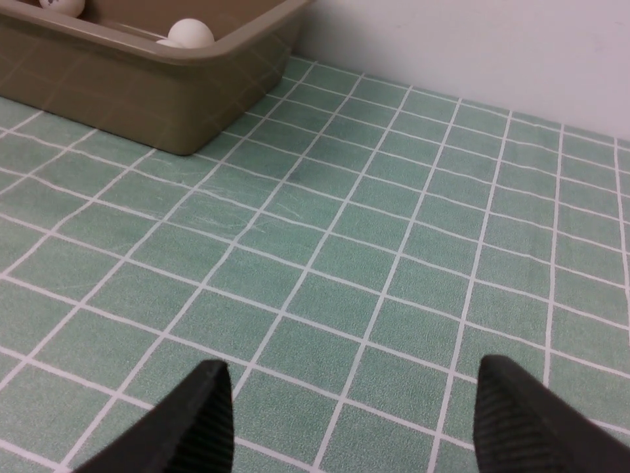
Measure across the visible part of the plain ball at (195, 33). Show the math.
Physical size ≈ 3.6 cm
Endpoints: (168, 33), (211, 33)
Size in the image = 211 − 168 = 43 px
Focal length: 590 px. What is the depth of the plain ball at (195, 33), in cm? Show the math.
Depth = focal length × physical size / size in the image = 590 × 3.6 / 43 = 49.4 cm
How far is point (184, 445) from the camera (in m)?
0.086
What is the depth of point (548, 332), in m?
0.343
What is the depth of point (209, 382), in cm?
10.3
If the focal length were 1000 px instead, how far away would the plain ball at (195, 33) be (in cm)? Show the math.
Depth = focal length × physical size / size in the image = 1000 × 3.6 / 43 = 83.7 cm
